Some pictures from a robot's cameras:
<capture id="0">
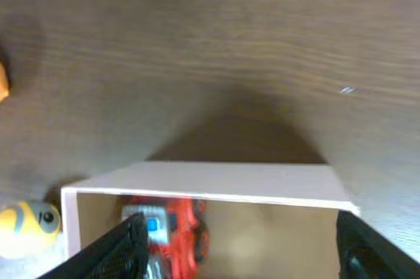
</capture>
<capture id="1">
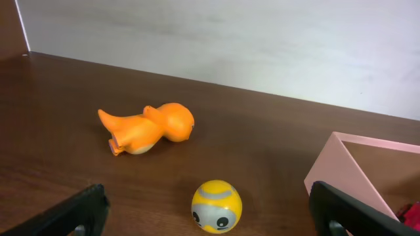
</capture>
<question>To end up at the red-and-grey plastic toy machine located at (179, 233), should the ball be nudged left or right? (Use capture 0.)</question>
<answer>Right</answer>
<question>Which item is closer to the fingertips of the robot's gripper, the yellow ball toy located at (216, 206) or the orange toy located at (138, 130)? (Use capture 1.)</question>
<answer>The yellow ball toy</answer>
